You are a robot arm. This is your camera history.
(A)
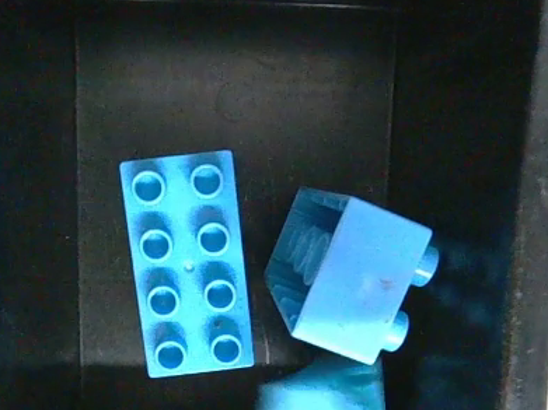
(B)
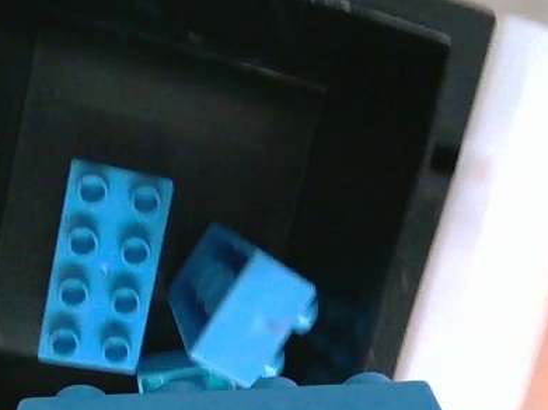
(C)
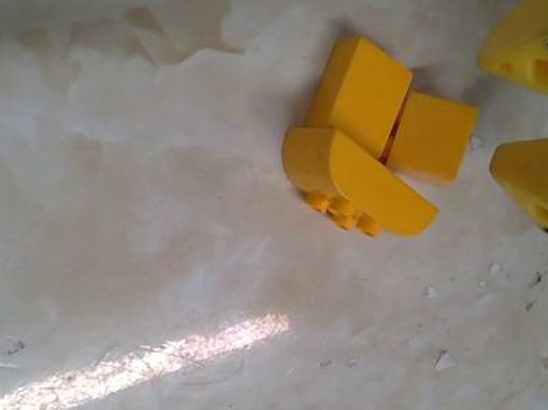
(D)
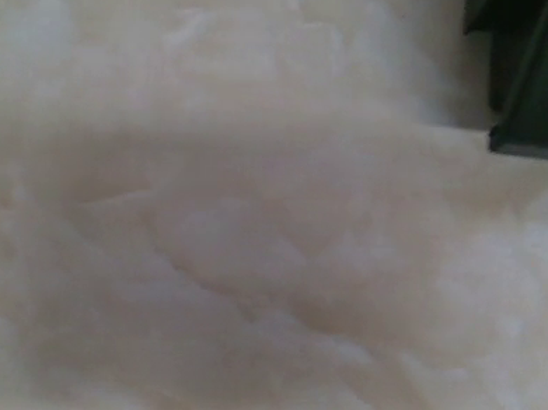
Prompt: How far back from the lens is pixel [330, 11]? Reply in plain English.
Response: About 0.195 m from the camera.

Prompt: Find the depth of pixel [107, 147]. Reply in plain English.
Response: Looks like 0.176 m.

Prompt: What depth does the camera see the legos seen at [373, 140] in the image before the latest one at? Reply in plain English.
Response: About 0.229 m from the camera.

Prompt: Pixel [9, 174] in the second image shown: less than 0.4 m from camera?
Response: Yes

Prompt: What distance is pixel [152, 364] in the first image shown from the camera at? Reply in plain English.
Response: Around 0.134 m.

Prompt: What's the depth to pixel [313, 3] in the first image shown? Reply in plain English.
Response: Estimated at 0.173 m.

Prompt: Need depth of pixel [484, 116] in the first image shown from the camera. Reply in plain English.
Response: Depth: 0.120 m.

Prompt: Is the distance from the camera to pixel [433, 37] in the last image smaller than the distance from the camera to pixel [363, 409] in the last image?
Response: No

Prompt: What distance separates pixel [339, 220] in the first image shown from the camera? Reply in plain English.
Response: 0.117 m.

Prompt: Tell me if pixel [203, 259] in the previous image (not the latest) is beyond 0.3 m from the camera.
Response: No

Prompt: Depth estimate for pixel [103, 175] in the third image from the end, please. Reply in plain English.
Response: Around 0.160 m.

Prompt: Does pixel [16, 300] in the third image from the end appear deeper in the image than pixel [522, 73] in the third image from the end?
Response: Yes

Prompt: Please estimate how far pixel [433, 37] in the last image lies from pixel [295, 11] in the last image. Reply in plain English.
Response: approx 0.048 m

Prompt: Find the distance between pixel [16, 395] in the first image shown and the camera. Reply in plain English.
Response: Around 0.118 m.

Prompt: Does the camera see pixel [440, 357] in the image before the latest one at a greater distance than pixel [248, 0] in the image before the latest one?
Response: Yes

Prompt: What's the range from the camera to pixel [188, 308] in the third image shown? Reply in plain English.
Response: I'd say 0.213 m.

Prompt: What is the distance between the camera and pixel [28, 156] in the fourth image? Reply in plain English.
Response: Looks like 0.173 m.

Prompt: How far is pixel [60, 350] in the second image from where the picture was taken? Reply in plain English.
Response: Depth: 0.159 m.

